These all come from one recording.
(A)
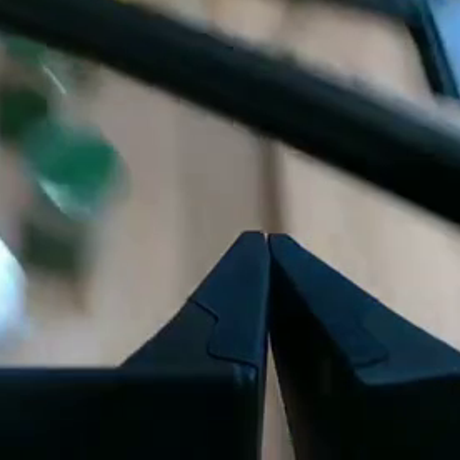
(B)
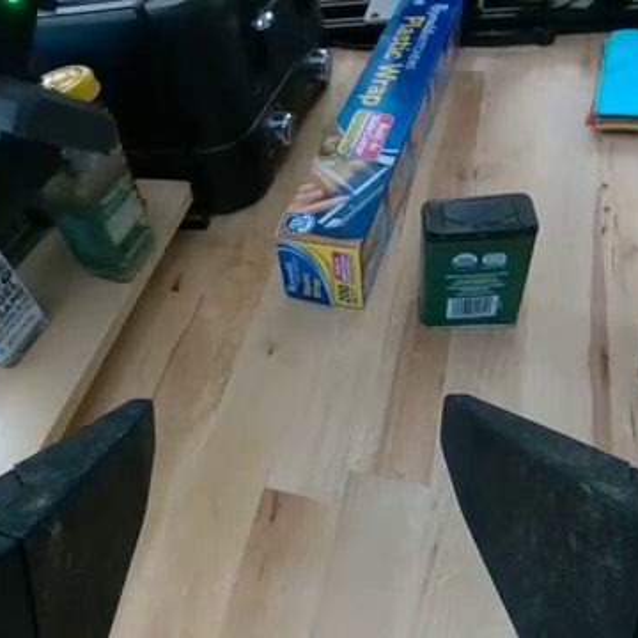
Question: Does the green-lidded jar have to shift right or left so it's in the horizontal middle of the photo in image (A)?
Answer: Right

